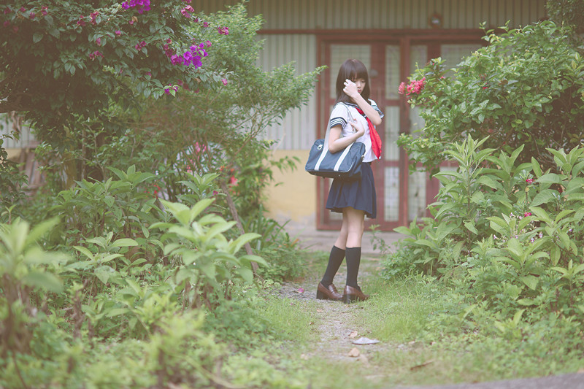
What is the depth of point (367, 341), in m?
7.205
